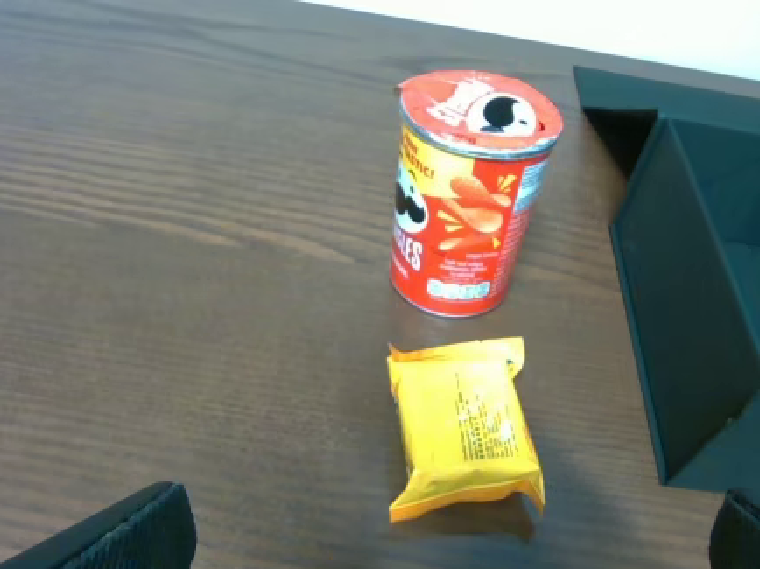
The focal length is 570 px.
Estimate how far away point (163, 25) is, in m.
0.47
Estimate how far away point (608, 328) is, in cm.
31.1
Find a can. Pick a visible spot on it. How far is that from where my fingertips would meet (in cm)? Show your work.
Where the fingertips would meet: pixel (443, 516), depth ≈ 9.5 cm
Can: pixel (482, 121), depth ≈ 24.0 cm
Ahead = object depth - fingertip depth = 24.0 - 9.5 = 14.5 cm
Right of the fingertips ≈ 1.5 cm
Down from the fingertips ≈ -11.6 cm
Distance = √(ahead² + right² + down²) = √(14.5² + 1.5² + (-11.6)²) = 18.6 cm
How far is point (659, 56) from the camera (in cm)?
57.2
